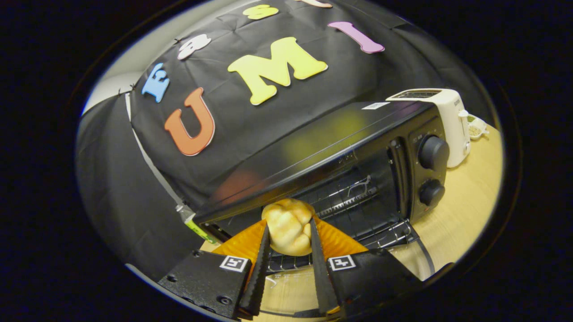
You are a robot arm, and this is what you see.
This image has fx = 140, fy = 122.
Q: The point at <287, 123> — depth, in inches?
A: around 19.3 in
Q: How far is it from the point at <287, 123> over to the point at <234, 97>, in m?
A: around 0.253 m
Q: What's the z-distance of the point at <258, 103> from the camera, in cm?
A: around 48.2 cm
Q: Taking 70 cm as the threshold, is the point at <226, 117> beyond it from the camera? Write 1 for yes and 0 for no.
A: 0
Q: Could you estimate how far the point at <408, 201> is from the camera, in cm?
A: around 12.2 cm
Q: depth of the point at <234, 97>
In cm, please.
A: around 48.2 cm
